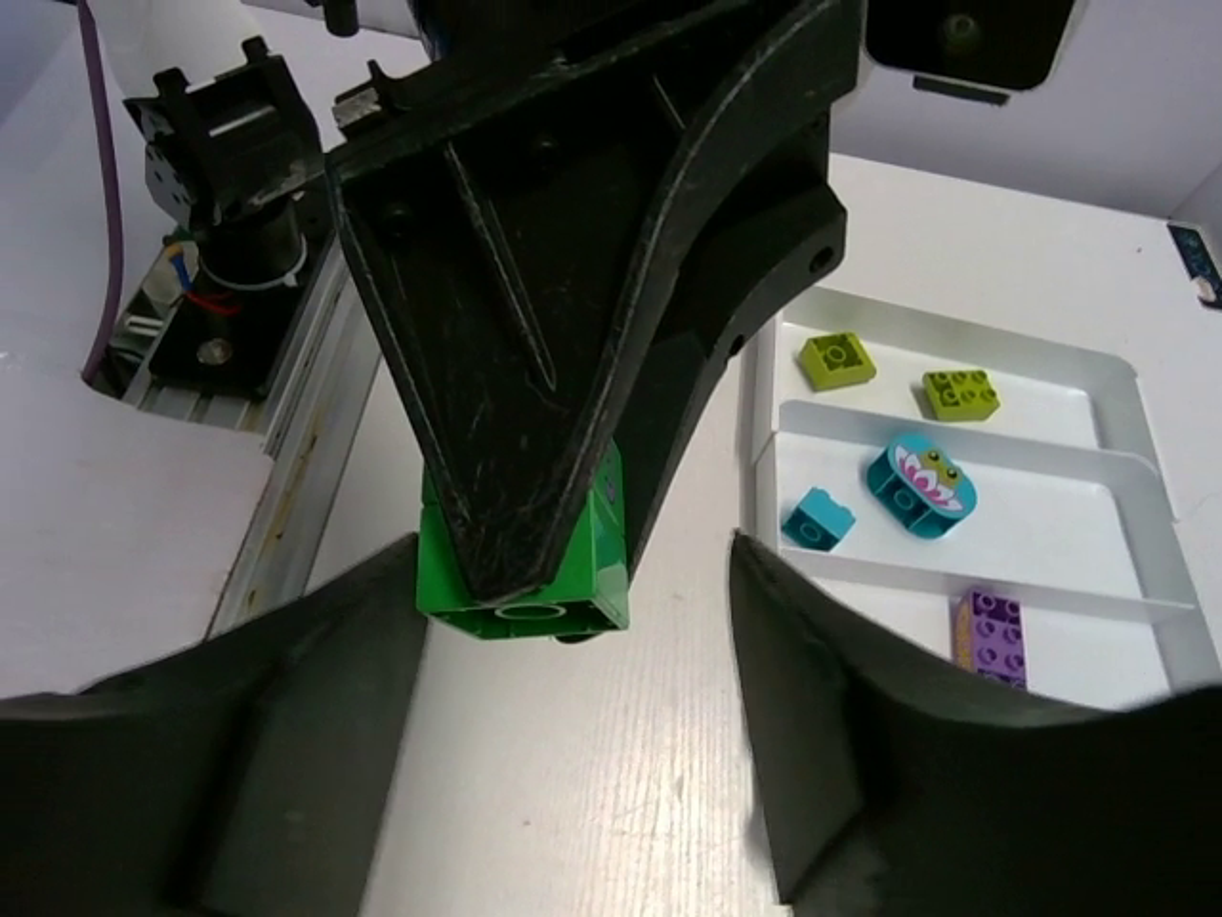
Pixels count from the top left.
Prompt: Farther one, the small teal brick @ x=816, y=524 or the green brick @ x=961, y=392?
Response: the green brick

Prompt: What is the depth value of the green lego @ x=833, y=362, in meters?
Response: 0.516m

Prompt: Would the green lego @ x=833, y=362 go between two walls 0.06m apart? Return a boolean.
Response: true

